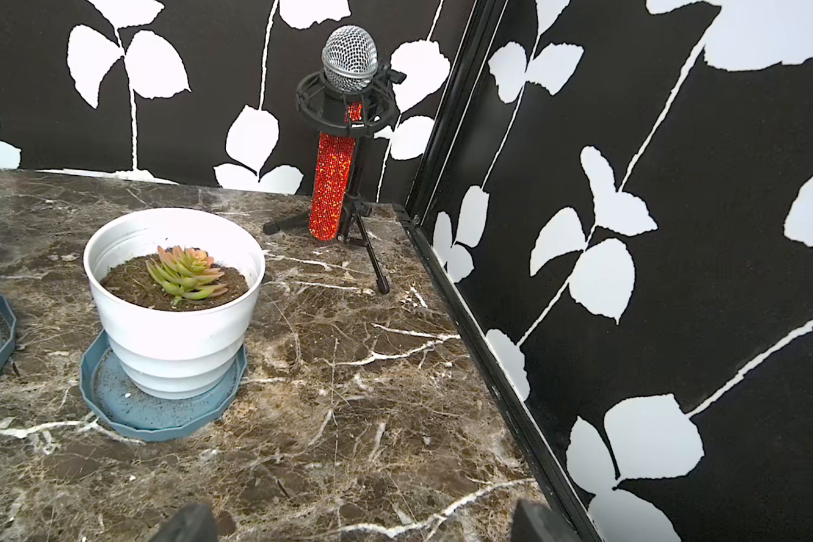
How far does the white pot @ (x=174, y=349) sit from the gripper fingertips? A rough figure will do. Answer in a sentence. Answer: Measured at the fingertips, my distance to the white pot is 10 inches.
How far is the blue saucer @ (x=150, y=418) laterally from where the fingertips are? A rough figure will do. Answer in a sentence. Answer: In the left-right direction, the blue saucer @ (x=150, y=418) is displaced from the claw by 7 inches to the left.
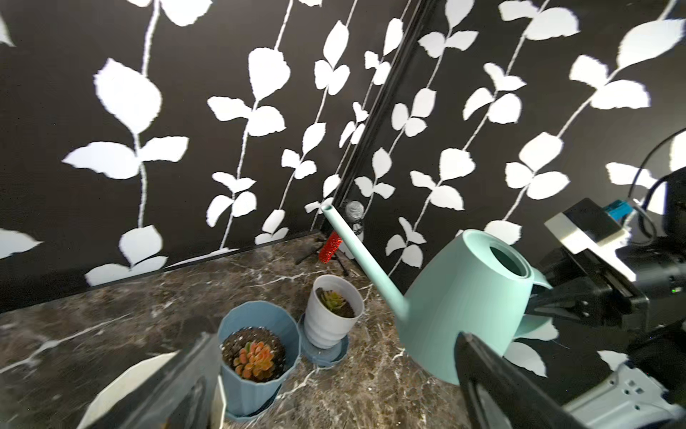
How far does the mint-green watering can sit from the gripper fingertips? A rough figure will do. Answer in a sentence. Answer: Measured at the fingertips, my distance to the mint-green watering can is 9 inches.
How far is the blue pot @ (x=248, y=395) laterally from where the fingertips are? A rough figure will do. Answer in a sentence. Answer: In the left-right direction, the blue pot is displaced from the claw by 5 inches to the left.
